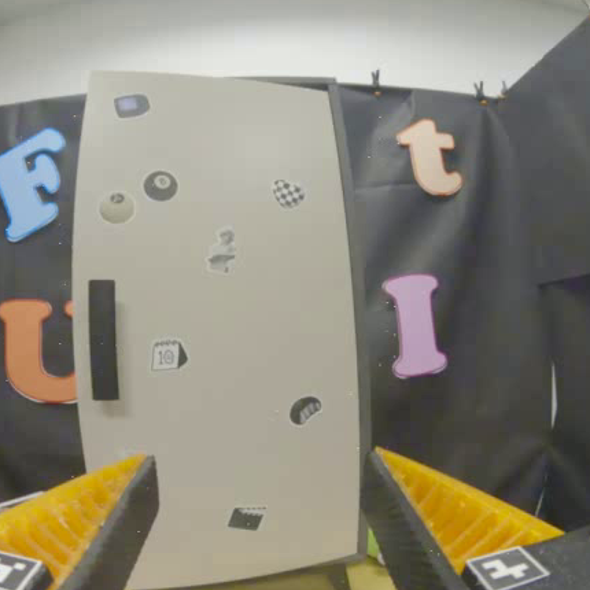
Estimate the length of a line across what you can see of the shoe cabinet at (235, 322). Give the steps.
Real span ≈ 32.7 cm
Edges: (73, 336), (354, 312)
Span in pixels = √((354 - 73)² + (336 - 312)²) = 282 px
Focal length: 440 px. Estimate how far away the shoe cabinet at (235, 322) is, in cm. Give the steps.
Distance = focal length × real span / span in pixels = 440 × 32.7 / 282 = 51.0 cm
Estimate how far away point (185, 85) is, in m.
0.524
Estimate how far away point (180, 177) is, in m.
0.506
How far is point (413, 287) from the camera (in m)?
1.091
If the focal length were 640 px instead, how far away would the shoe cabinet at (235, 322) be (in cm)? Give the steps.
Distance = focal length × real span / span in pixels = 640 × 32.7 / 282 = 74.2 cm
